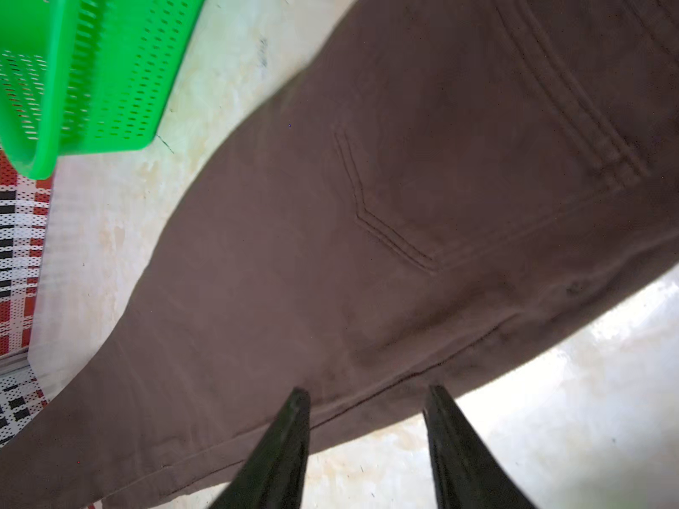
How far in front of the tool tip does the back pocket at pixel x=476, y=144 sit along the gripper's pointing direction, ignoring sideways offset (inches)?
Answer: approx. 4.0 inches
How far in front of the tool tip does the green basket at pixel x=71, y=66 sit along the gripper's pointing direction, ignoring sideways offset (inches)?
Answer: approx. 7.2 inches
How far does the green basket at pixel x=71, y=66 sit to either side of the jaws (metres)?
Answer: left by 0.218 metres
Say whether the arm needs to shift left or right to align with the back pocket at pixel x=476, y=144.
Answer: right
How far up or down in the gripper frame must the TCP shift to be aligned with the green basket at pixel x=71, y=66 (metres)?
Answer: up by 0.108 metres
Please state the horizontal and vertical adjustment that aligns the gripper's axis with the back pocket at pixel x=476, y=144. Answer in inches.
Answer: right by 2.4 inches / up by 2.6 inches
